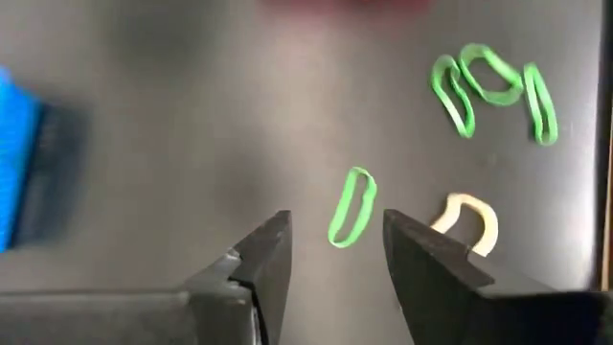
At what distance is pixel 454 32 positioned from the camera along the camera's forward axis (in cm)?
31.2

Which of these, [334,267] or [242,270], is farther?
[334,267]

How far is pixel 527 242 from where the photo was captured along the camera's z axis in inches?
13.26

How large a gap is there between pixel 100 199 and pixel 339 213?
210 mm

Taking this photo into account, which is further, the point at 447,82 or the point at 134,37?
the point at 447,82

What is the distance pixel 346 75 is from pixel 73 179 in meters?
0.254

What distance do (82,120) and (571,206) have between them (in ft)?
1.643

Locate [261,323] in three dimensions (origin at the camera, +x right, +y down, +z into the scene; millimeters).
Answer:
(-9, 32, 65)

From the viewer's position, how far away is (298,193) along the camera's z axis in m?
0.289

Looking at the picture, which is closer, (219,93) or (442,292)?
(442,292)

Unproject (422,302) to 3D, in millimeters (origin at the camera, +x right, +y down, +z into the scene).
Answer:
(30, 32, 77)

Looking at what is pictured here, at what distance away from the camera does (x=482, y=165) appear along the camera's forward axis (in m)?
0.324

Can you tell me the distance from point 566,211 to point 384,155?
9.03 inches

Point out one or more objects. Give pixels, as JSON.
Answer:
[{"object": "tan band", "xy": [467, 222]}]

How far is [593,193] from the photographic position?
0.351 meters

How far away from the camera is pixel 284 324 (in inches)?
11.43

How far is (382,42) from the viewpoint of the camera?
0.979 ft

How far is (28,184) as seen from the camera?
0.249 meters
